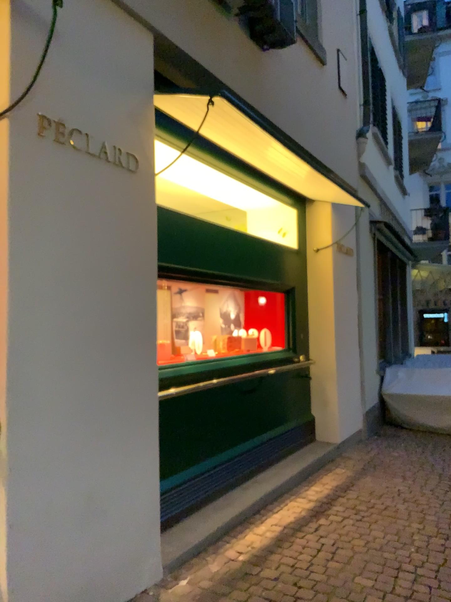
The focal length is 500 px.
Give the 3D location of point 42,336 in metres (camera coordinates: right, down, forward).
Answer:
(-0.80, 0.18, 2.19)

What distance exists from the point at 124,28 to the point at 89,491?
2.44 m

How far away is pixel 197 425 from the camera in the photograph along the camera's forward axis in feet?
12.5

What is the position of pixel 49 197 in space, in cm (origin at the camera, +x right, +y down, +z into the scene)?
(-79, -43, 226)

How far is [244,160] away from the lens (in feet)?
13.5

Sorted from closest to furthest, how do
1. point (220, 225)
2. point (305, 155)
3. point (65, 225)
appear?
1. point (65, 225)
2. point (305, 155)
3. point (220, 225)

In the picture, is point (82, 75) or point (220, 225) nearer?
point (82, 75)

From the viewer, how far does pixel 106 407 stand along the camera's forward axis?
252cm

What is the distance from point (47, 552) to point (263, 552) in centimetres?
147

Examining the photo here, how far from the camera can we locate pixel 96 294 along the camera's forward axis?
8.20 feet

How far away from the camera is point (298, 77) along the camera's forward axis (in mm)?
4863

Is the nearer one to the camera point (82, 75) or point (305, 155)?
point (82, 75)

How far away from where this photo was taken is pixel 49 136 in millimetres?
2271

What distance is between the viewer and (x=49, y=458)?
7.20 feet

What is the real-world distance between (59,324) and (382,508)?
2.99m

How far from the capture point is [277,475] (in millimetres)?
4449

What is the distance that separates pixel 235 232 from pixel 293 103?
4.66 feet

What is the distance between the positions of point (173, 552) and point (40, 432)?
1364mm

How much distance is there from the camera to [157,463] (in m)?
2.94

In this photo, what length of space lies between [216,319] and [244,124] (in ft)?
6.85

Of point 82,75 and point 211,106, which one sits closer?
point 82,75

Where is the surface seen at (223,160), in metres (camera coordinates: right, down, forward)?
(-0.01, -1.13, 4.23)

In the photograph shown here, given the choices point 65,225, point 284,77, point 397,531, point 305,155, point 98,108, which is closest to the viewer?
point 65,225
